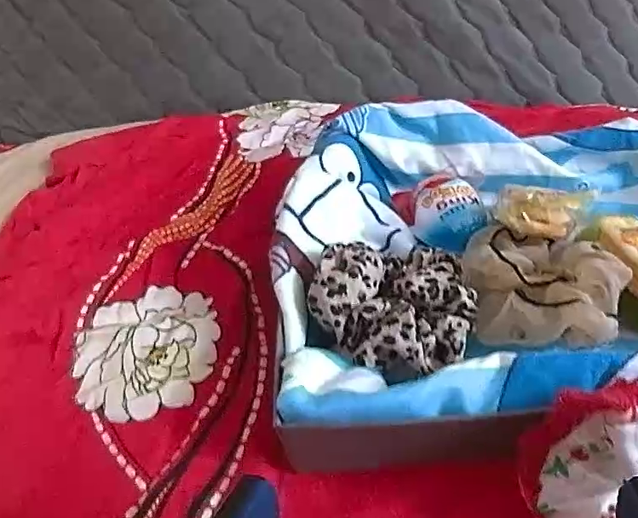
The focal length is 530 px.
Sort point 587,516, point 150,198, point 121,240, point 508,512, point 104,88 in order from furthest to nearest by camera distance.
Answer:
point 104,88, point 150,198, point 121,240, point 508,512, point 587,516

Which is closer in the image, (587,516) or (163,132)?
(587,516)

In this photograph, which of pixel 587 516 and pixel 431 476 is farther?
pixel 431 476

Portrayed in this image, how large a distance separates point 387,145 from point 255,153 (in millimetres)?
138

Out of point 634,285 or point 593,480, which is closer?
point 593,480

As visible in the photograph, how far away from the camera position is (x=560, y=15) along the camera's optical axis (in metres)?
0.54

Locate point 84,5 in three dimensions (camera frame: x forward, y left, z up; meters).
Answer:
(0.520, 0.287, 0.296)

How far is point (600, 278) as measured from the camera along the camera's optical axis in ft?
0.71

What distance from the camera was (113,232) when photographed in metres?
0.35

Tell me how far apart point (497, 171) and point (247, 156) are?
209 mm

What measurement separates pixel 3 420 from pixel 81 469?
0.200 ft

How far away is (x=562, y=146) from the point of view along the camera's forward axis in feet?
1.12

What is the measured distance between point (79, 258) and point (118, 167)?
126 millimetres

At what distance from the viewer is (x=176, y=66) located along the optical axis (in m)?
0.57

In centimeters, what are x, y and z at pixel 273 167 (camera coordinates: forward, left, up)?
(42.1, 3.9, 7.3)

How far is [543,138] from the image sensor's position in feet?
1.14

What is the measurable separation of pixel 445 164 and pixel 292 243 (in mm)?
139

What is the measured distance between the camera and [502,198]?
26.9 cm

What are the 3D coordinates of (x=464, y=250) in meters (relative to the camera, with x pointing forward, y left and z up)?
(0.264, -0.074, 0.005)

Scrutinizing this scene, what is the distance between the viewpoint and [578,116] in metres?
0.47

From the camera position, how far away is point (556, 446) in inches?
7.33

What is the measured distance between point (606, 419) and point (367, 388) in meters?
0.10

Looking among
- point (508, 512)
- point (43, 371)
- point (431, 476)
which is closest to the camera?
point (508, 512)
